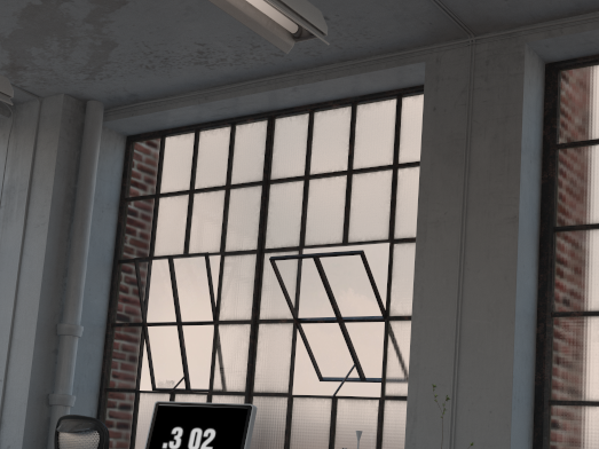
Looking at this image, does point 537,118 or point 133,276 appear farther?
point 133,276

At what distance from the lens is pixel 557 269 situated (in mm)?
5332

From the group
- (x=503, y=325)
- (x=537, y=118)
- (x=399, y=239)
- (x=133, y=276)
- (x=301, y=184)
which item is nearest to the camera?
(x=503, y=325)

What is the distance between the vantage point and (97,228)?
694cm

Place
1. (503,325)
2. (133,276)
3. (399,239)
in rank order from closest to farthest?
1. (503,325)
2. (399,239)
3. (133,276)

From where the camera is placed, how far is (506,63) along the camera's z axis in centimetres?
542

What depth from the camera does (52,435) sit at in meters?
6.32

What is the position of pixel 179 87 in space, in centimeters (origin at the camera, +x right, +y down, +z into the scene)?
(-77, -87, 655)

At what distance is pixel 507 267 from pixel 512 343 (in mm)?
383

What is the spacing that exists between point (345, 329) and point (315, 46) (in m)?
1.64

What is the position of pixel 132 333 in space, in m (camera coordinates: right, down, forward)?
(-1.14, 0.74, 6.83)

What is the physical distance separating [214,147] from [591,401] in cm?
302

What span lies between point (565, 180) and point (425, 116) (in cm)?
81

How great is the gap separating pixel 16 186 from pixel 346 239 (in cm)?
235

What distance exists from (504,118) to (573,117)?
413mm

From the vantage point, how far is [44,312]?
646cm

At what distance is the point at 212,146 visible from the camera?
6.84 m

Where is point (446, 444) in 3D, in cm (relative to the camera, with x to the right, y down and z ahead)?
(73, 110, 506)

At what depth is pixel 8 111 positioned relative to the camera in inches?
277

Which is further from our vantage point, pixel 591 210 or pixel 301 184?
pixel 301 184

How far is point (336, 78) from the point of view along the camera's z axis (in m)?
6.00

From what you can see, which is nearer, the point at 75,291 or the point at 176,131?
the point at 75,291

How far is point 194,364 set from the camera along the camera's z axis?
6595mm
